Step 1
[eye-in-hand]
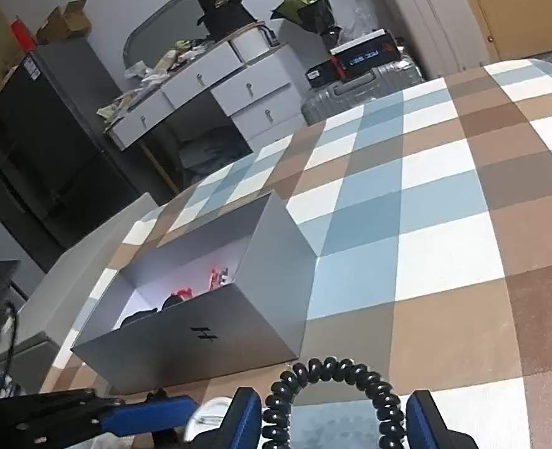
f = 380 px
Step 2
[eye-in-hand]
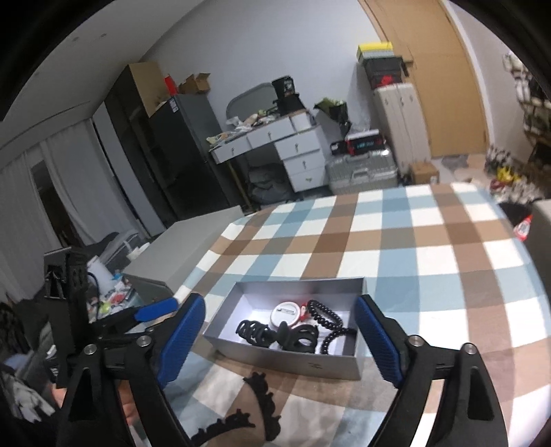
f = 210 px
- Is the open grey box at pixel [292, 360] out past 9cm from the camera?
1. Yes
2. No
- 1
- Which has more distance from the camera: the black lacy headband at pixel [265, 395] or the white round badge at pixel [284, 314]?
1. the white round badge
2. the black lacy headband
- 1
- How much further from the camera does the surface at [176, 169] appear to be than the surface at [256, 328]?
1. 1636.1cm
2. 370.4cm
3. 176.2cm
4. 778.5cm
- 3
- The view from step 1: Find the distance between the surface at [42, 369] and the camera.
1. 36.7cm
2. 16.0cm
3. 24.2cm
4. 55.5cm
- 4
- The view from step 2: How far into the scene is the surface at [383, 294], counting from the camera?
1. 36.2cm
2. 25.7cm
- 2
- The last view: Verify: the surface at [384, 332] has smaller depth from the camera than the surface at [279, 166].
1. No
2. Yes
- 2
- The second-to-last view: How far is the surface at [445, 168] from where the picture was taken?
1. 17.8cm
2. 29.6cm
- 2
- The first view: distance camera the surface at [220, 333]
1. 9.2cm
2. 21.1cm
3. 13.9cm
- 2
